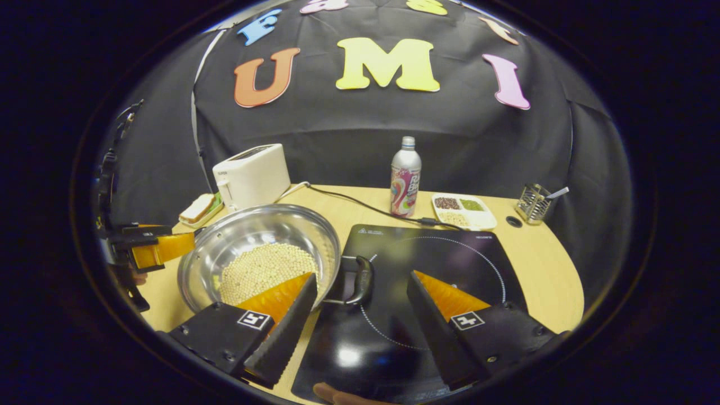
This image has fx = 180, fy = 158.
Query: What's the distance to the pot from the camera position? Use cm. Roughly is fine. Answer in a sentence.
Result: The pot lies at roughly 29 cm from the camera.
Query: the bottle, width
Use cm. Roughly is fine. Answer in a sentence.
Result: Edge to edge, the bottle spans 6 cm.
Query: Can you tell how far the divided dish is from the camera? Use cm. Roughly is fine. Answer in a sentence.
Result: The depth of the divided dish is 41 cm.
Query: What is the depth value of the toaster? Use cm. Roughly is fine. Answer in a sentence.
Result: The toaster lies at roughly 38 cm from the camera.
Query: Of the bottle and the induction cooktop, which has the smaller depth? Answer in a sentence.
Result: In the depth comparison of the bottle and the induction cooktop, the closer one is the induction cooktop.
